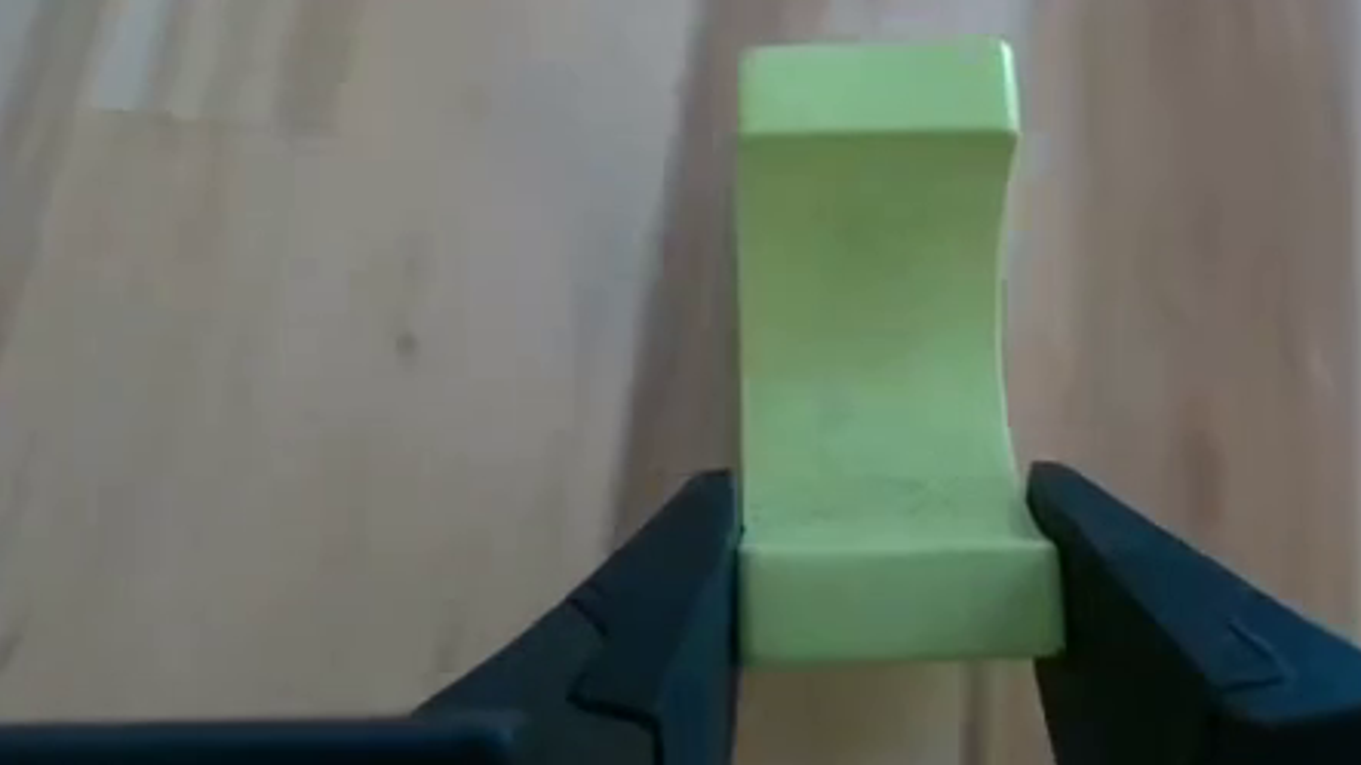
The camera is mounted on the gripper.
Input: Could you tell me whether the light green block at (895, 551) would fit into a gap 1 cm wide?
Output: no
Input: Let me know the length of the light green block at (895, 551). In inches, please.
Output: 2.3 in
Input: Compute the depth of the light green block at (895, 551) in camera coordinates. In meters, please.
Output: 0.092 m
